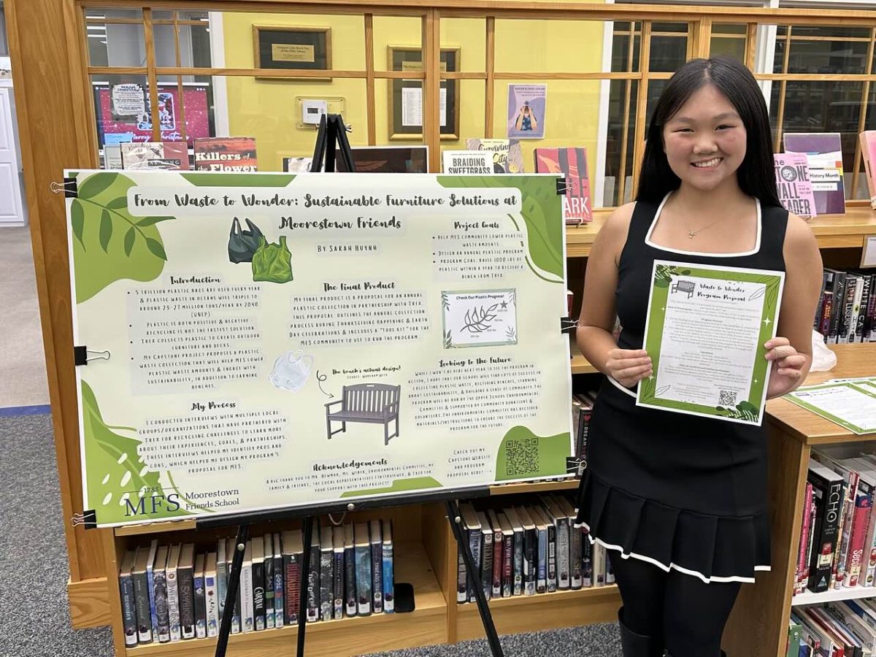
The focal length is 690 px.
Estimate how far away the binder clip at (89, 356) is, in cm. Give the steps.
Endpoints: (73, 356), (111, 354)
Actual size: about 6.4 cm
Apparent size = sqrt((111 - 73)^2 + (356 - 354)^2) = 38 px
Distance = focal length * actual size / apparent size = 690 * 6.4 / 38 = 116.2 cm
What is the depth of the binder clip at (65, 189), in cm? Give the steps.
Endpoints: (49, 187), (77, 187)
Actual size: about 4.8 cm
Apparent size = 77 - 49 = 28 px
Distance = focal length * actual size / apparent size = 690 * 4.8 / 28 = 118.3 cm
